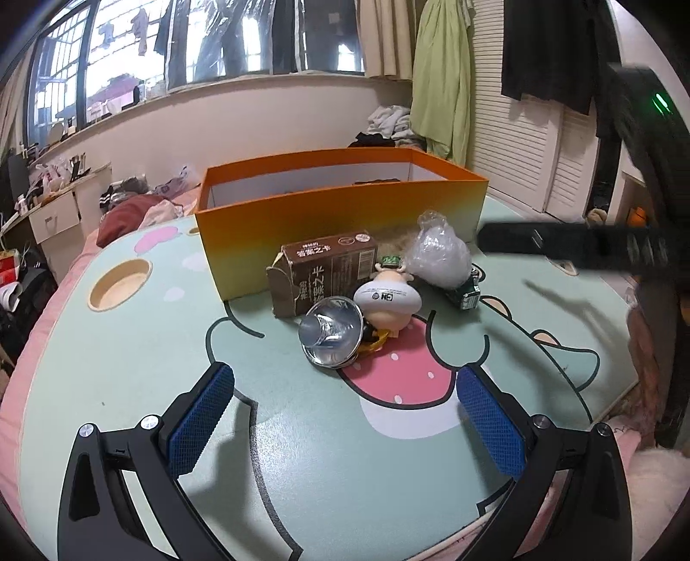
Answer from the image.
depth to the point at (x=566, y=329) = 15.4 cm.
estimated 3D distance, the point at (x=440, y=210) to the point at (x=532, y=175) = 97.1 cm.
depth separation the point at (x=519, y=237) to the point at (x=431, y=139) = 100.6 cm.
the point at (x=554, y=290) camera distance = 19.1 cm.
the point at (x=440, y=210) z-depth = 19.8 cm.
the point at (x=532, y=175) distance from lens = 78.3 cm.
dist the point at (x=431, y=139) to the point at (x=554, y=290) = 120.9 cm.
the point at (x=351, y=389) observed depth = 12.5 cm.
